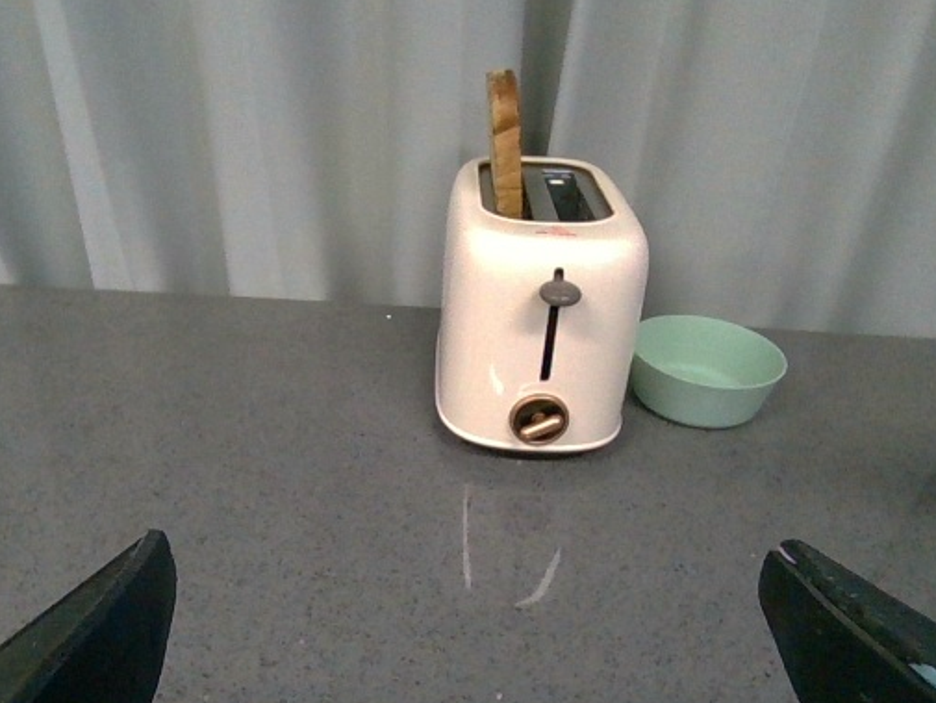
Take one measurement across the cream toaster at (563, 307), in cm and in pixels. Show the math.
Physical size ≈ 12.5 cm
Opposite edges: (444, 295), (637, 315)
Apparent size = sqrt((637 - 444)^2 + (315 - 295)^2) = 194 px
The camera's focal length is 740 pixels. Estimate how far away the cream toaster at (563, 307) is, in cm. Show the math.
Distance = focal length * physical size / apparent size = 740 * 12.5 / 194 = 47.7 cm
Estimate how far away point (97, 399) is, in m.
0.593
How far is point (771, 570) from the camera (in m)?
0.099
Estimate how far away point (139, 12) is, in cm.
62.3
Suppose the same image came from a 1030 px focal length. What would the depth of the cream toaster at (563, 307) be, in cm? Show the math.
Distance = focal length * physical size / apparent size = 1030 * 12.5 / 194 = 66.4 cm
